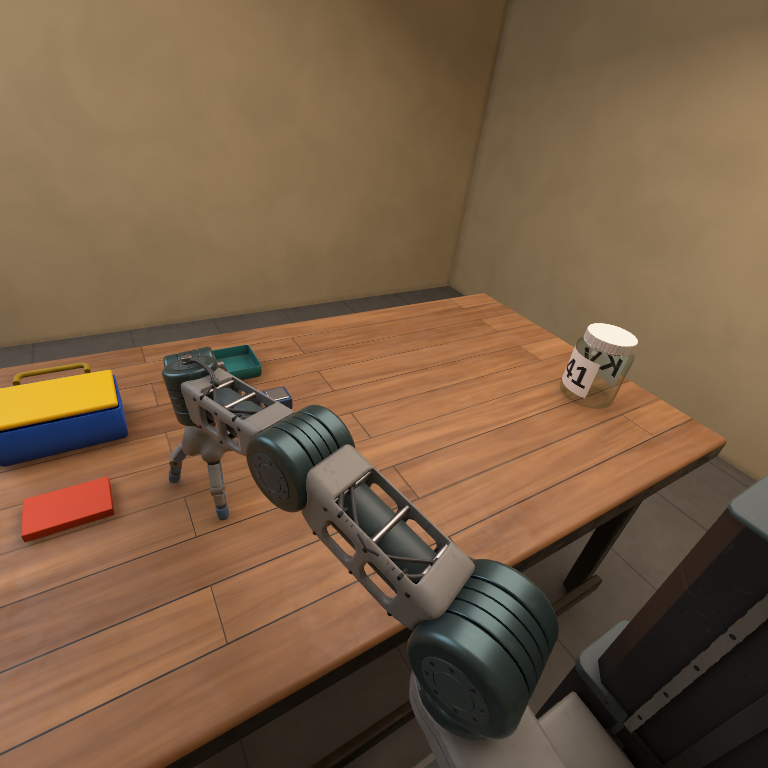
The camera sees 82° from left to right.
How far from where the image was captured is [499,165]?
3.258 metres

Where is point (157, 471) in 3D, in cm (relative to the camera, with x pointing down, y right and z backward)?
(17.4, -45.1, -87.6)

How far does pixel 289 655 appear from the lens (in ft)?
2.067

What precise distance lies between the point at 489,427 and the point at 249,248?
7.753 ft

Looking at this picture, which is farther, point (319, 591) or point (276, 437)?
point (319, 591)

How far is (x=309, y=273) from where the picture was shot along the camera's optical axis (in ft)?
10.615

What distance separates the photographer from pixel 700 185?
221.5 cm

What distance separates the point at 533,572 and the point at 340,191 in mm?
2590

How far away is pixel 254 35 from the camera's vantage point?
7.595 ft

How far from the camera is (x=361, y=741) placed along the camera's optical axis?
1060 millimetres

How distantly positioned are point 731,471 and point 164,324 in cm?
343.6

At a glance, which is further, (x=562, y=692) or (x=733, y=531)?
(x=562, y=692)

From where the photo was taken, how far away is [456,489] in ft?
3.040

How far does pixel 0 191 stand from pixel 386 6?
230.0 centimetres

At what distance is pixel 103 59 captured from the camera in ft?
6.801

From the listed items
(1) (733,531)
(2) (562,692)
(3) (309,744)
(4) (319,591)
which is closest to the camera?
(1) (733,531)

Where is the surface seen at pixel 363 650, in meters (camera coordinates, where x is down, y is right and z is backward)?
(0.395, -0.030, -0.652)

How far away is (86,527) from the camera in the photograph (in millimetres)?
759

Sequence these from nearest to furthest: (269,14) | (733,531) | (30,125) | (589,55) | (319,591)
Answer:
(733,531) < (319,591) < (30,125) < (269,14) < (589,55)

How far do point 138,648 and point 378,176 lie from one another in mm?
3104

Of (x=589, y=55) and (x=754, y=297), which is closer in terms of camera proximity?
(x=754, y=297)

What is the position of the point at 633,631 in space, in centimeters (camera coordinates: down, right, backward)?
(27.1, 27.3, -48.1)

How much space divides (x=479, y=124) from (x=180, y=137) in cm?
211.9
